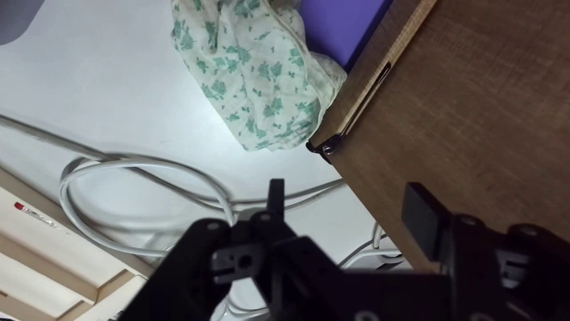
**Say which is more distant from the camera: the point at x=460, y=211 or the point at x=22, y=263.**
point at x=22, y=263

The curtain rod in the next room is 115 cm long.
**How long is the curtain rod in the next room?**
The curtain rod in the next room is 115 cm long.

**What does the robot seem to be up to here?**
It isn't clear, but the open gripper is held over a white surface near a brown panel and some patterned fabric.

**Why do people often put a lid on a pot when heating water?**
A lid traps heat and steam, so the water boils sooner.

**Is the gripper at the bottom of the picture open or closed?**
It looks open

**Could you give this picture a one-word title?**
Workspace

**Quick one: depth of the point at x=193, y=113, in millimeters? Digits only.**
366

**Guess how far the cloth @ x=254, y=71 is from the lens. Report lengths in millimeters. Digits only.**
292

